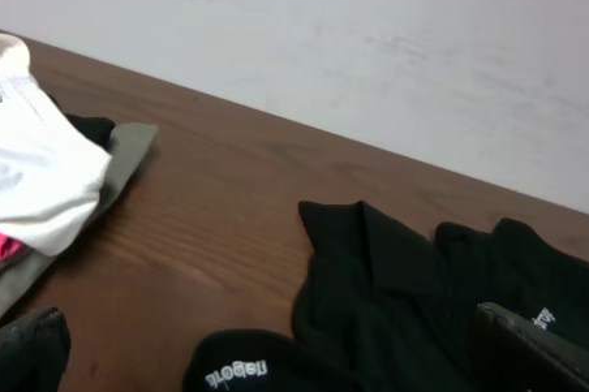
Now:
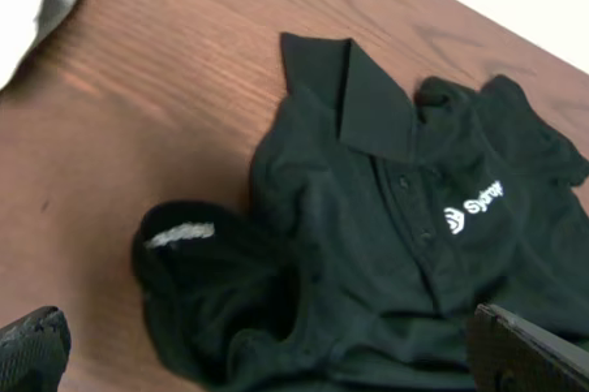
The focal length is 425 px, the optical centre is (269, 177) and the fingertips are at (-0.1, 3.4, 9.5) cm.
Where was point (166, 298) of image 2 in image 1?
out of view
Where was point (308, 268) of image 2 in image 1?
out of view
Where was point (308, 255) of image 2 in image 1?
[371, 385]
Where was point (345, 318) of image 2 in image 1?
out of view
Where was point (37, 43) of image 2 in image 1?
[95, 217]
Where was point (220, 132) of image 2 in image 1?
[259, 287]
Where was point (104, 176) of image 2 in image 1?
[151, 336]
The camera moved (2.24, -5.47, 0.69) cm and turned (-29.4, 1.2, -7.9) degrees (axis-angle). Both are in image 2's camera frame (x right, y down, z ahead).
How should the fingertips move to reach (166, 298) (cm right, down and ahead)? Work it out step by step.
In image 1: out of view, so can't triangulate
Estimated depth ≈ 25.4 cm
Right of the camera = (x − centre x) × depth ÷ focal length = (166 − 269) × 25.4 ÷ 425 = -6.2 cm
Down from the camera = (y − centre y) × depth ÷ focal length = (298 − 177) × 25.4 ÷ 425 = 7.2 cm
From the fingertips = (right, down, depth) − fingertips = (-6.2, 7.2, 25.4) − (-0.1, 3.4, 9.5) = (-6.1, 3.8, 15.9) cm
Would closing now pinch that exact spot? no
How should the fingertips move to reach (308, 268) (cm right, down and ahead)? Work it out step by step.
In image 1: out of view, so can't triangulate
Estimated depth ≈ 29.1 cm
Right of the camera = (x − centre x) × depth ÷ focal length = (308 − 269) × 29.1 ÷ 425 = 2.7 cm
Down from the camera = (y − centre y) × depth ÷ focal length = (268 − 177) × 29.1 ÷ 425 = 6.2 cm
From the fingertips = (right, down, depth) − fingertips = (2.7, 6.2, 29.1) − (-0.1, 3.4, 9.5) = (2.8, 2.8, 19.6) cm
Would closing now pinch that exact spot? no
